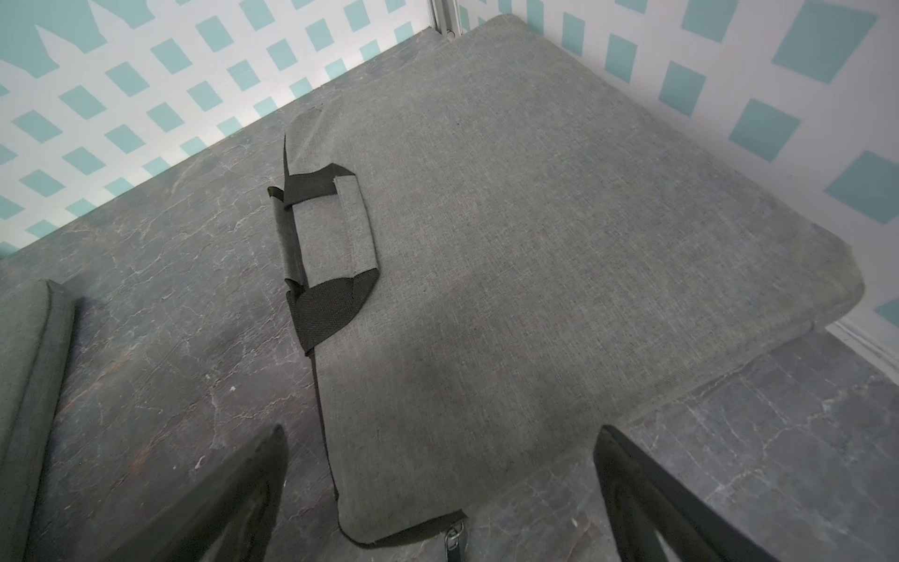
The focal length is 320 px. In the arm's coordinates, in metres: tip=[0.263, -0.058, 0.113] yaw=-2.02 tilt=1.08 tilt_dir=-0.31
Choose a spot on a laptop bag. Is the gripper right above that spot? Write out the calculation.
Laptop bag: pixel (535, 244)
Going straight down, the gripper lands at: (479, 473)
Offset right in the image ≈ 0.044 m
Offset up in the image ≈ 0.118 m
Image right, in the arm's axes = (cos(yaw), sin(yaw)) = (cos(-2.02), sin(-2.02)) = (-0.434, -0.901)
Image up, in the arm's axes = (-sin(yaw), cos(yaw)) = (0.901, -0.434)
Move = offset right × image right + offset up × image up = 0.044 × (-0.434, -0.901) + 0.118 × (0.901, -0.434) = (0.087, -0.091) m
Goal = tip + move = (0.263, -0.058) + (0.087, -0.091) = (0.350, -0.149) m
Distance to move = √(0.087² + (-0.091)²) = 0.126 m
Lined up (within 0.02 m)? 0.126 ≥ 0.02, so no
